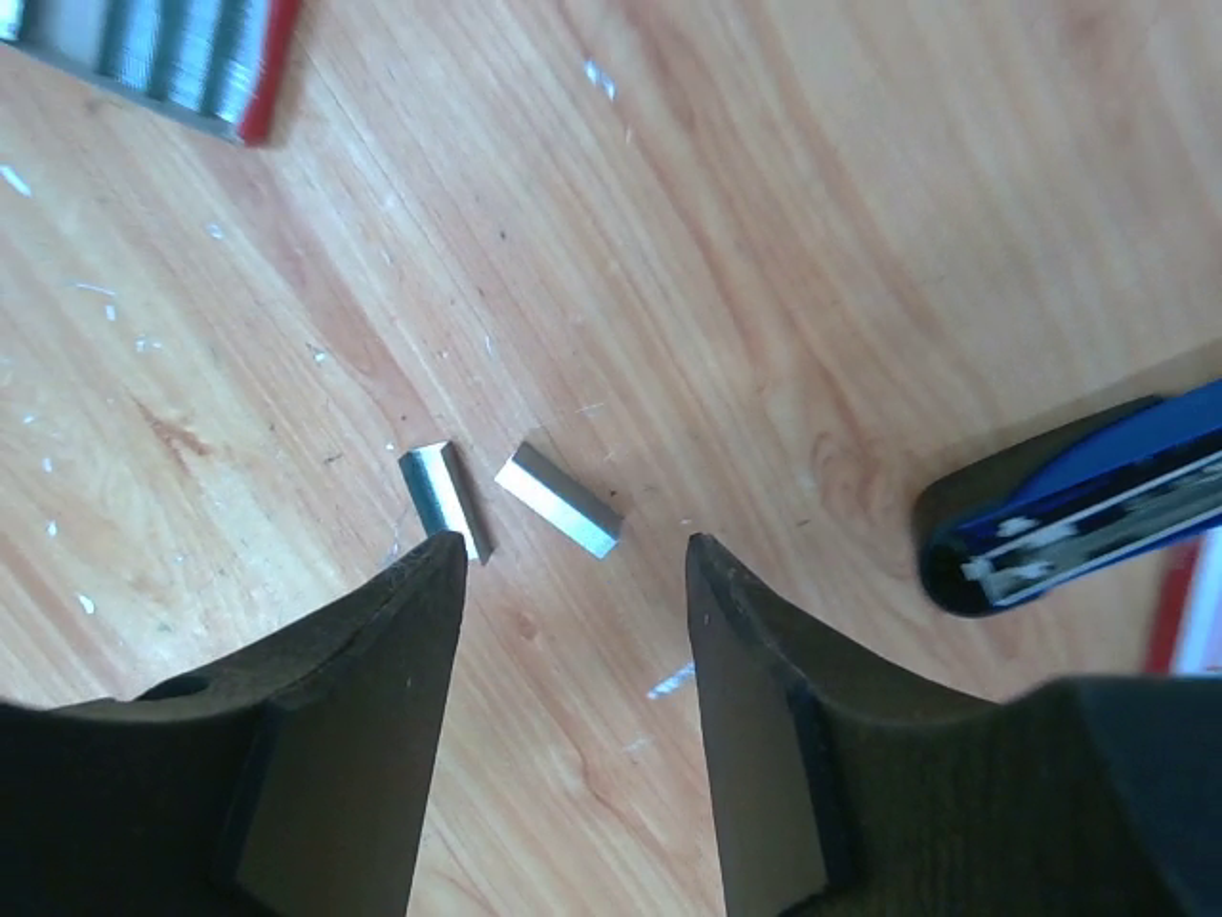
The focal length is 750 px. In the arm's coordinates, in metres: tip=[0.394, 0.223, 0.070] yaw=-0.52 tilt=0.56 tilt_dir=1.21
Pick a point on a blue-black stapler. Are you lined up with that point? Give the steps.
Blue-black stapler: pixel (1121, 482)
Where the gripper would land: (599, 471)
Error right in the image ~ 0.113 m
Error up in the image ~ 0.012 m
Image right, in the arm's axes = (cos(yaw), sin(yaw)) = (cos(-0.52), sin(-0.52)) = (0.868, -0.497)
Image up, in the arm's axes = (-sin(yaw), cos(yaw)) = (0.497, 0.868)
Move = error right * image right + error up * image up = 0.113 * (0.868, -0.497) + 0.012 * (0.497, 0.868) = (0.104, -0.046) m
New position = tip + move = (0.394, 0.223) + (0.104, -0.046) = (0.498, 0.177) m
Distance to move = sqrt(0.104**2 + (-0.046)**2) = 0.114 m
Lined up (within 0.02 m)? 0.114 >= 0.02, so no
